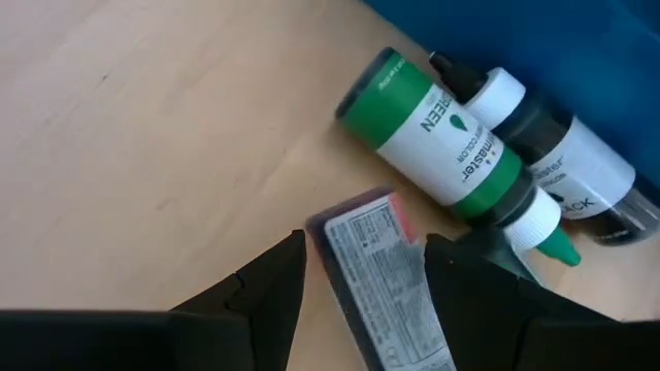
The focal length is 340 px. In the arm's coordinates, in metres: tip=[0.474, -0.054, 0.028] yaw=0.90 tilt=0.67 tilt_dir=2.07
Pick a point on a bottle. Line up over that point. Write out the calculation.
Bottle: pixel (397, 111)
Spot straight below the gripper: (335, 253)
Offset right in the picture ~ 0.013 m
Offset up in the picture ~ 0.048 m
Picture right, in the arm's axes = (cos(yaw), sin(yaw)) = (cos(0.90), sin(0.90)) = (0.622, 0.783)
Picture up, in the arm's axes = (-sin(yaw), cos(yaw)) = (-0.783, 0.622)
Move = offset right * picture right + offset up * picture up = 0.013 * (0.622, 0.783) + 0.048 * (-0.783, 0.622) = (-0.029, 0.040) m
Target = tip + move = (0.474, -0.054) + (-0.029, 0.040) = (0.445, -0.014) m
Length of the move = sqrt((-0.029)**2 + 0.040**2) = 0.049 m
Already lined up (within 0.02 m)? 0.049 >= 0.02, so no
